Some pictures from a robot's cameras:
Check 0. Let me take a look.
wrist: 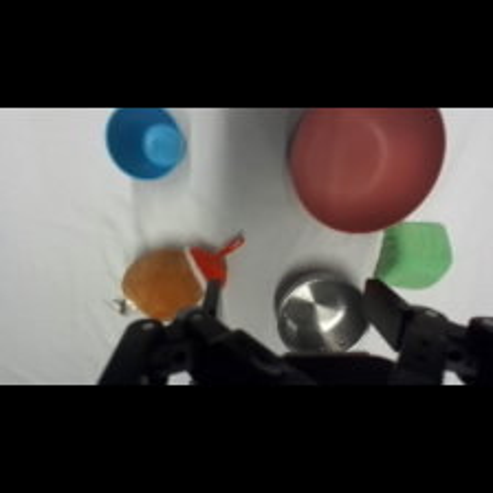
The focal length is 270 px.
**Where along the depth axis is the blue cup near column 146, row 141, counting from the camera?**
Around 35.0 centimetres.

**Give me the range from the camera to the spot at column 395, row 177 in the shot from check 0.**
Around 35.7 centimetres.

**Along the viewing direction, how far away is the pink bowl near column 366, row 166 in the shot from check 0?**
Around 36.4 centimetres.

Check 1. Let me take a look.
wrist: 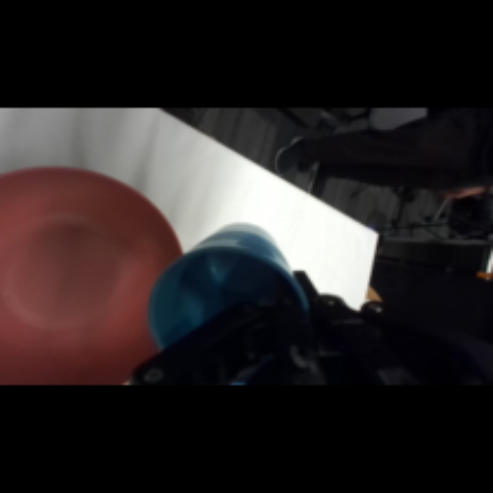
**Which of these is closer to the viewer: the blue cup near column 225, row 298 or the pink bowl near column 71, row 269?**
The blue cup.

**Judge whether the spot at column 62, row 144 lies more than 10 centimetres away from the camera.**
Yes.

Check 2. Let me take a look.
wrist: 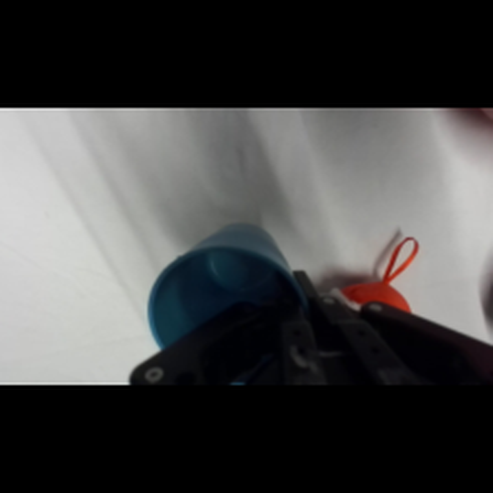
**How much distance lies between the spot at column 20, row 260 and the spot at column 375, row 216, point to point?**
Around 31.7 centimetres.

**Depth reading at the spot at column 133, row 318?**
Around 25.7 centimetres.

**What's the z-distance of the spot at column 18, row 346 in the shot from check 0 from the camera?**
Around 44.7 centimetres.

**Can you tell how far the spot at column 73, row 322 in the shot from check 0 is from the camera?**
Around 43.3 centimetres.

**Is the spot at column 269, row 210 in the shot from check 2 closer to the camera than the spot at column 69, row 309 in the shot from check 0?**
Yes.

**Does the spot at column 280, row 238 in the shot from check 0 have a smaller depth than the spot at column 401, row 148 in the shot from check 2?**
No.

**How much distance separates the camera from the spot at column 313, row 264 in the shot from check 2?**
Around 24.4 centimetres.

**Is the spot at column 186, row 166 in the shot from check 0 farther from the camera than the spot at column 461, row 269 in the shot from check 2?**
Yes.

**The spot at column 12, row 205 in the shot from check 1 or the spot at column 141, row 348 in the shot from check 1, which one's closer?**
The spot at column 12, row 205 in the shot from check 1.

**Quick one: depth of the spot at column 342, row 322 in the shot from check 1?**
Around 9.9 centimetres.

